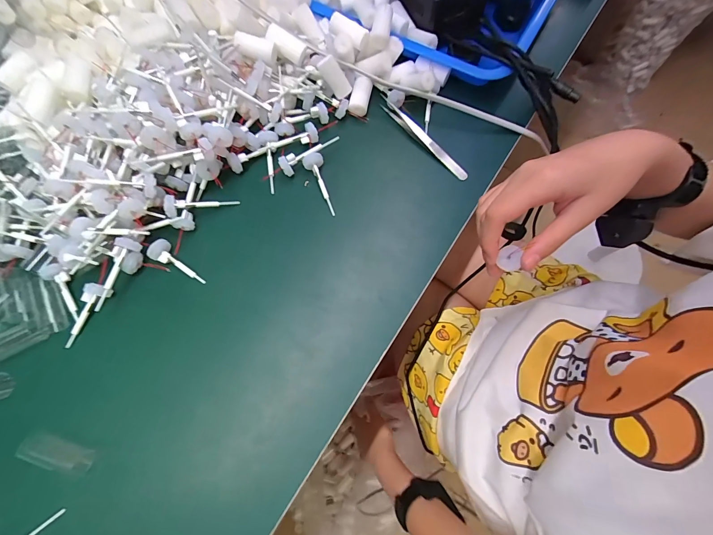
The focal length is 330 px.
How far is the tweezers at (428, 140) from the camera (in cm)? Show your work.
Edges: (385, 101), (467, 178)
True size parallel to the image plane: about 12.2 cm
Size in the image = sqrt((467 - 385)^2 + (178 - 101)^2) = 112 px
Distance from the camera = focal length * true size / size in the image = 330 * 12.2 / 112 = 35.9 cm
